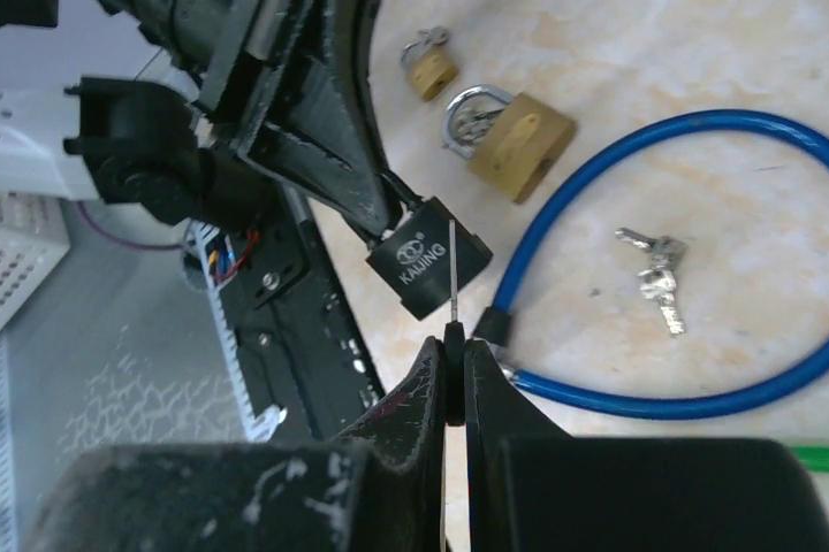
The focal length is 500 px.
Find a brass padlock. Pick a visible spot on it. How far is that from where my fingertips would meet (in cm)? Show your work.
Where the fingertips would meet: pixel (463, 348), depth ≈ 14.9 cm
Brass padlock: pixel (511, 140), depth ≈ 33.9 cm
Forward = object depth − fingertip depth = 33.9 − 14.9 = 19.0 cm
Right of the fingertips ≈ 2.8 cm
Down from the fingertips ≈ -11.5 cm
Distance = √(forward² + right² + down²) = √(19.0² + 2.8² + (-11.5)²) = 22.4 cm
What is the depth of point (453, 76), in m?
0.397
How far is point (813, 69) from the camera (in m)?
0.282
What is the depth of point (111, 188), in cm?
34.5
